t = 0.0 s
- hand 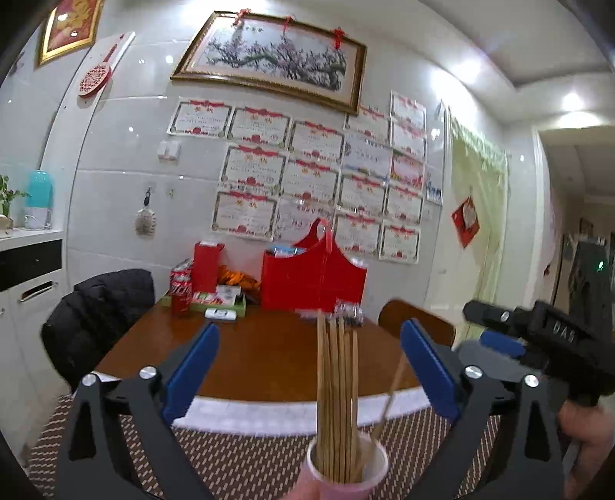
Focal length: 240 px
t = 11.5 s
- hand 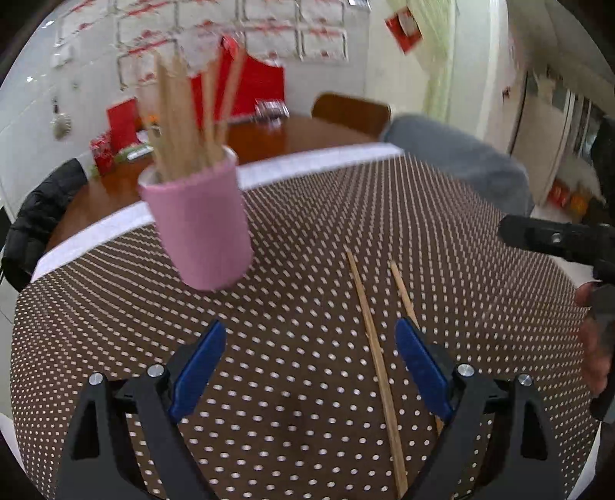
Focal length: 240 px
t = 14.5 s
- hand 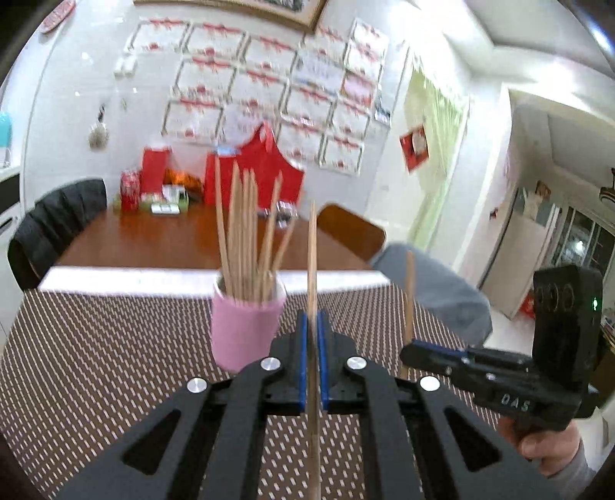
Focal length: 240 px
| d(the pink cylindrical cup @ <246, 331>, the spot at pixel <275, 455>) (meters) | 0.135 |
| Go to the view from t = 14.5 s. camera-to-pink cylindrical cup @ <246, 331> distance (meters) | 0.232 |
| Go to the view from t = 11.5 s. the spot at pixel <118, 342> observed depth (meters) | 0.155 |
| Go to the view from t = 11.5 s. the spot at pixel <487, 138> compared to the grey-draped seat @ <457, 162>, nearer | grey-draped seat @ <457, 162> |
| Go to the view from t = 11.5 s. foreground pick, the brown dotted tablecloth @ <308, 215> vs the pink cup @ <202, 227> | pink cup |
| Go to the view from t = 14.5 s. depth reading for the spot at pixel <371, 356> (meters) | 0.340 |
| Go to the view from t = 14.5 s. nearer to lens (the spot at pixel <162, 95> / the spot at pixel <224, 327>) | spot at pixel <224, 327> |
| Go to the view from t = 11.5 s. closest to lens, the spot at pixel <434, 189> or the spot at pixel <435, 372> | spot at pixel <435, 372> |
